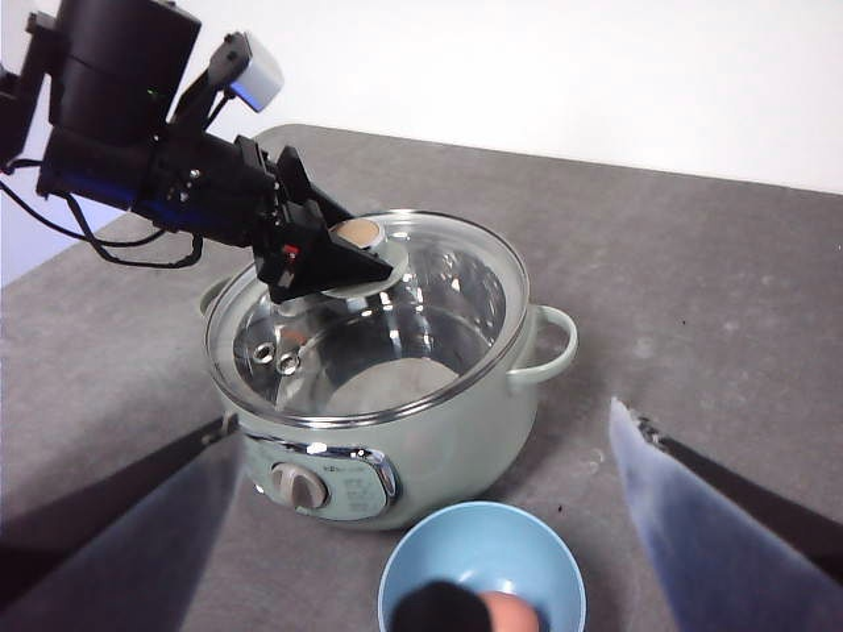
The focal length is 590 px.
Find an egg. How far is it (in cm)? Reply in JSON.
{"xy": [507, 612], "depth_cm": 37.0}
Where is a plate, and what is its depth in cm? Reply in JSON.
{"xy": [410, 579], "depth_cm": 38.1}
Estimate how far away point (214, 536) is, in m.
0.115
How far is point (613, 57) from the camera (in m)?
0.724
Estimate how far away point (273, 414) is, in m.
0.367
